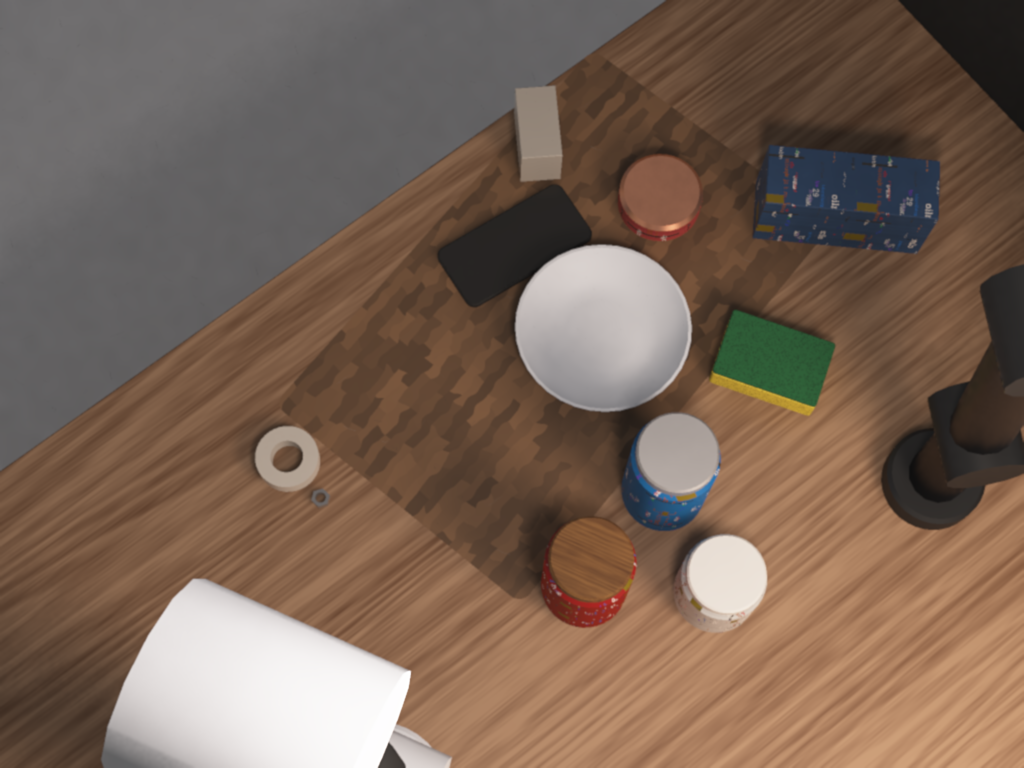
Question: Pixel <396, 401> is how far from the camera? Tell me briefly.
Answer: The camera is 1.73 m from pixel <396, 401>.

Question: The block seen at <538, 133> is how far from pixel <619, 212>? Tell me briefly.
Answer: Just about 0.12 m.

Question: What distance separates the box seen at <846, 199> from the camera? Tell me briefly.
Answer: I'd estimate 1.70 m.

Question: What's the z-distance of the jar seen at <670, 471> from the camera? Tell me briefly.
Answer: About 1.55 m from the camera.

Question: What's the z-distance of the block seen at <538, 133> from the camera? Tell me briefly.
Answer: The block seen at <538, 133> sits about 1.75 m away.

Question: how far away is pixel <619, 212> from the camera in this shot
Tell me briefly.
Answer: Maybe 1.78 m.

